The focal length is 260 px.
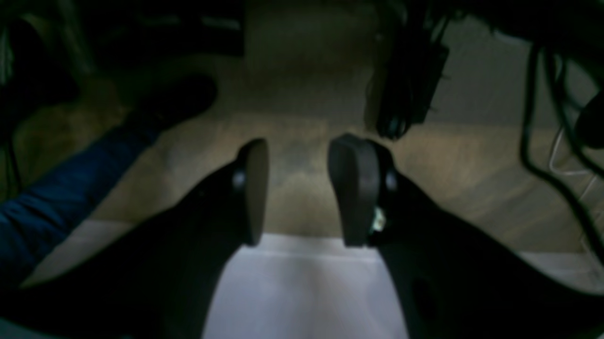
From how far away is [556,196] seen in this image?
2.972ft

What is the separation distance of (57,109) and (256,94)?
645 mm

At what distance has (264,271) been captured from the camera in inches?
34.95

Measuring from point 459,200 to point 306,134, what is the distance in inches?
24.49

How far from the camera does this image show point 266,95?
29.06 inches

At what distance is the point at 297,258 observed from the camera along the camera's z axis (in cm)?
92.3

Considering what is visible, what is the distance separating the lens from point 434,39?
22.53 inches

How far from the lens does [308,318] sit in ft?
2.654

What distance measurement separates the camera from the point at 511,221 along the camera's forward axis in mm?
993

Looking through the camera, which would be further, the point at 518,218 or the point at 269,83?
the point at 518,218

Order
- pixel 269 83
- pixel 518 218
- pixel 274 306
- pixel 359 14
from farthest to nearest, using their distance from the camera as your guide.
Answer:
pixel 518 218, pixel 274 306, pixel 269 83, pixel 359 14

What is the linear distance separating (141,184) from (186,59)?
0.554 m

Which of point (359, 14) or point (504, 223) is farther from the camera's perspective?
point (504, 223)

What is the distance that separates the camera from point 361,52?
2.141ft

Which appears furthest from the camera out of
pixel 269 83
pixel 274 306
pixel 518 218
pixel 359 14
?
pixel 518 218

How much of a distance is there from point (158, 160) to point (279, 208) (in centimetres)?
46.7

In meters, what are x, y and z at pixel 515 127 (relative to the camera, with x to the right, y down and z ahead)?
(0.631, -0.133, 0.766)

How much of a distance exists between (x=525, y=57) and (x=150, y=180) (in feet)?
4.036

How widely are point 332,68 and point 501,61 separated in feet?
1.413

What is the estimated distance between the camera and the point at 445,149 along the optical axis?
2.694 ft

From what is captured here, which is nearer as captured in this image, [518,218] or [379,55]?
[379,55]

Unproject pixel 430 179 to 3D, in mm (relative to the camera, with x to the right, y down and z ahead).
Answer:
(430, 26, 893)

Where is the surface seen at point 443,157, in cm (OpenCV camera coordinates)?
(44.9, -4.9, 83.8)
